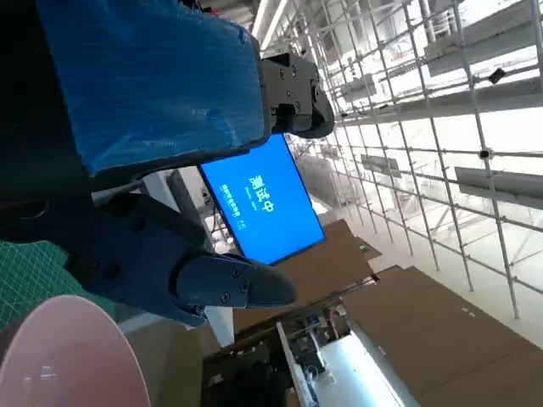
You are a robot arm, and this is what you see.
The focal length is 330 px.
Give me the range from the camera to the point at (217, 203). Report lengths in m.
1.23 metres

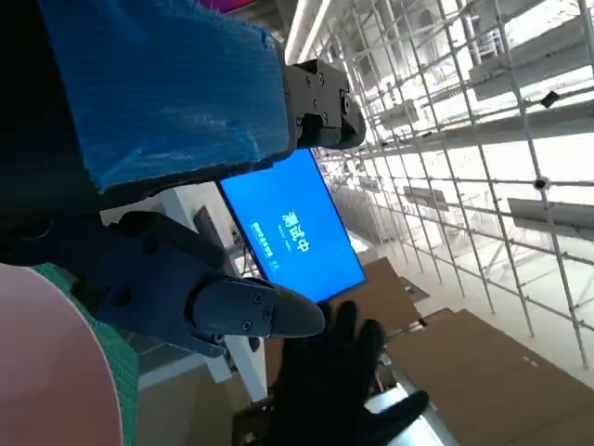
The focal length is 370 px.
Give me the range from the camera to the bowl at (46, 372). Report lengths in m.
0.28 metres

